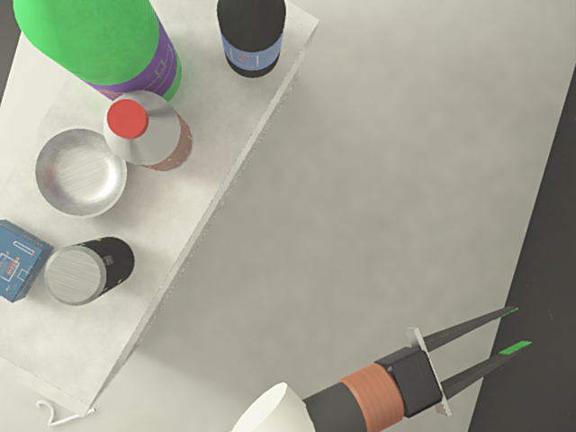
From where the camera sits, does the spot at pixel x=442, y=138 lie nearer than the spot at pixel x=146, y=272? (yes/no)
No

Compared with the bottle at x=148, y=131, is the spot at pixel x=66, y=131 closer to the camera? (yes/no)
No

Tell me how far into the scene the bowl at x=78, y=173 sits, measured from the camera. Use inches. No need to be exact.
About 26 in

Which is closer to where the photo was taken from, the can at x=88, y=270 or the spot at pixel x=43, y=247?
The can at x=88, y=270

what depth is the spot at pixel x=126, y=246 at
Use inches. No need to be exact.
About 25 in

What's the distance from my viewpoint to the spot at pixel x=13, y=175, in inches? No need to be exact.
About 26 in

